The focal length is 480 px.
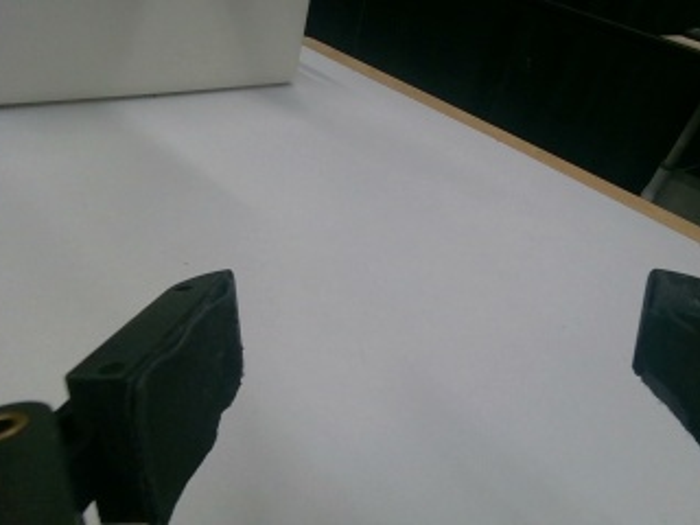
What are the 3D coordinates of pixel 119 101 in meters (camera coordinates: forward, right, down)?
(0.361, -0.167, -0.117)

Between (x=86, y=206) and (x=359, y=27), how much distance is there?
4.554 feet

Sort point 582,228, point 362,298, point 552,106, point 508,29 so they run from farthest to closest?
1. point 552,106
2. point 508,29
3. point 582,228
4. point 362,298

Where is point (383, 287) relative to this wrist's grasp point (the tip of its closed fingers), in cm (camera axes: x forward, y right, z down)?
(13.5, -0.1, 0.5)

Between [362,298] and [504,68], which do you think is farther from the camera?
[504,68]

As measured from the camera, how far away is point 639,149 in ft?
4.888

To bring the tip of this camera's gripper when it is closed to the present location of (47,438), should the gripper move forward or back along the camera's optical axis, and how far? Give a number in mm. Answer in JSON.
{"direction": "back", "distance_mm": 50}

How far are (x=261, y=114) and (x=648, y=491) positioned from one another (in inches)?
14.06

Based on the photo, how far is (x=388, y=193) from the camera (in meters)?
0.329

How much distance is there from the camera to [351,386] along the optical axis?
0.632 feet

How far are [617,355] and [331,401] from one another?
0.155 m

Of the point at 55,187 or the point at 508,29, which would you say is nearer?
the point at 55,187

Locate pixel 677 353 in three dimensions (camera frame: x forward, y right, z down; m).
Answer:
(0.078, 0.057, 0.016)

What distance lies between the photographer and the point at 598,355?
9.14 inches

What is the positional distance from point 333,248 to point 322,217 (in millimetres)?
30

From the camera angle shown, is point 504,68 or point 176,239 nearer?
point 176,239

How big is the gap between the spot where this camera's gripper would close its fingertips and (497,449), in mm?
102

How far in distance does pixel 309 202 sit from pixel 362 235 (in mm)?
42

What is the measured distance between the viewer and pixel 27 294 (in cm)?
20.4

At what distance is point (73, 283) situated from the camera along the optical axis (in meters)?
0.213

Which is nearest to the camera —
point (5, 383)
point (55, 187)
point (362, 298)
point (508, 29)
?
point (5, 383)

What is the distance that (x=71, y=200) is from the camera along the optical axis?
0.849 feet

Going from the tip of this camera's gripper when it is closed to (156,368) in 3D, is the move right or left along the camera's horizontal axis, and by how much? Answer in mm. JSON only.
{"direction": "left", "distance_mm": 46}

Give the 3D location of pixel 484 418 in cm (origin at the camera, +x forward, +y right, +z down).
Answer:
(19.0, 5.5, 6.4)

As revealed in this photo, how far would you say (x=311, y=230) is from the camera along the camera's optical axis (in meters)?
0.275

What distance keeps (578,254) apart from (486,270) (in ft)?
0.271

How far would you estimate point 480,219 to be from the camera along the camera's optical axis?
1.062ft
